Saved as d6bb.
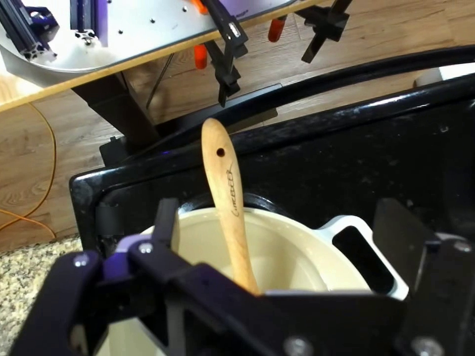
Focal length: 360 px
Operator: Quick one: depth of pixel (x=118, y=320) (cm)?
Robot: Pixel (x=118, y=320) has a depth from the camera of 11.4 centimetres.
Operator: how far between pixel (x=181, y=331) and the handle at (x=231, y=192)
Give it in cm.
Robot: Straight-line distance, pixel (x=181, y=331) to the handle at (x=231, y=192): 15.8 centimetres.
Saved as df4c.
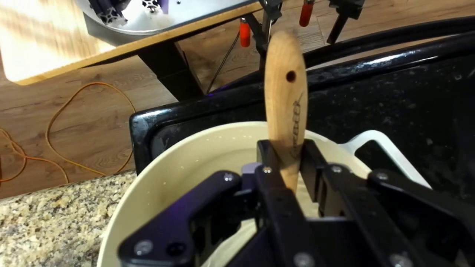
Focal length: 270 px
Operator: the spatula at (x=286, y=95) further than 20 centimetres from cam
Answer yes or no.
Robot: No
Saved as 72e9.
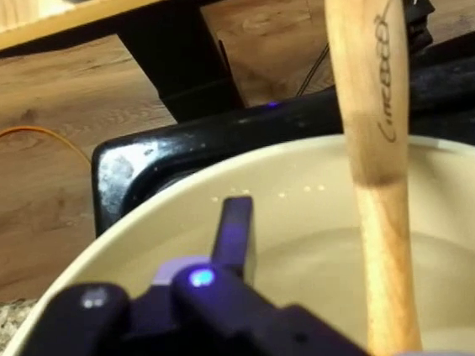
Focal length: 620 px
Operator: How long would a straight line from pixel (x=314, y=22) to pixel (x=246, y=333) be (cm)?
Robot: The Euclidean distance from pixel (x=314, y=22) to pixel (x=246, y=333) measures 137.8 centimetres.
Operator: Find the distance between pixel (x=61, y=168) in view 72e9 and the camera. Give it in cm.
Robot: The distance between the lens and pixel (x=61, y=168) in view 72e9 is 141.2 centimetres.
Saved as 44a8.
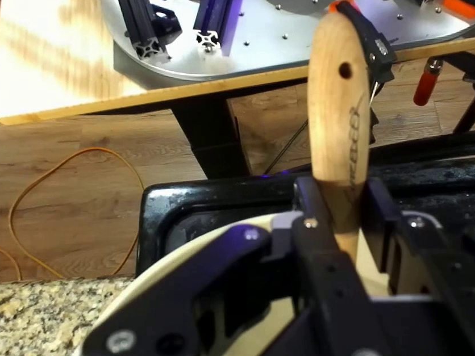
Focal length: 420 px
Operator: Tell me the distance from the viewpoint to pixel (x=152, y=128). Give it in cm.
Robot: The camera is separated from pixel (x=152, y=128) by 147.6 centimetres.
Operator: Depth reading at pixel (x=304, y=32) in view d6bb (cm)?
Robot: The distance between the lens and pixel (x=304, y=32) in view d6bb is 138.5 centimetres.
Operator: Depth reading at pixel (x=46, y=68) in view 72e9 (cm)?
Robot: The camera is separated from pixel (x=46, y=68) in view 72e9 by 150.1 centimetres.
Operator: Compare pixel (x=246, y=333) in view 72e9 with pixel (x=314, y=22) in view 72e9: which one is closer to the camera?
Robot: Of pixel (x=246, y=333) in view 72e9 and pixel (x=314, y=22) in view 72e9, the lower depth value goes to pixel (x=246, y=333) in view 72e9.
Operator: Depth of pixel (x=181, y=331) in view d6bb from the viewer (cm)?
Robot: From the look of it, pixel (x=181, y=331) in view d6bb is 9.7 centimetres from the camera.
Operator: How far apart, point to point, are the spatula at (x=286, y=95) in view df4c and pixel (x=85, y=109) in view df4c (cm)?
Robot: Straight-line distance, the spatula at (x=286, y=95) in view df4c to pixel (x=85, y=109) in view df4c: 143.5 centimetres.
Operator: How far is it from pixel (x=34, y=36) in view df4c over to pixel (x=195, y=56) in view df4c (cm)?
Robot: The vector from pixel (x=34, y=36) in view df4c to pixel (x=195, y=56) in view df4c has a length of 99.0 centimetres.
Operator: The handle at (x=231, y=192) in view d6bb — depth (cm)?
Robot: The z-distance from the camera to the handle at (x=231, y=192) in view d6bb is 25.1 centimetres.
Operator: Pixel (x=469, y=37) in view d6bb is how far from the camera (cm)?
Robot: The photo places pixel (x=469, y=37) in view d6bb at a depth of 144.8 centimetres.
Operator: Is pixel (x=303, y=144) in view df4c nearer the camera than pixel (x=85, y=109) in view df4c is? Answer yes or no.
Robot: Yes
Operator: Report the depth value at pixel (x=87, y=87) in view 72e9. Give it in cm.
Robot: The z-distance from the camera to pixel (x=87, y=87) in view 72e9 is 146.5 centimetres.
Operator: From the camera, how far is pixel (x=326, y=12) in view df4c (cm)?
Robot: Seen from the camera, pixel (x=326, y=12) in view df4c lies at a depth of 135.6 centimetres.
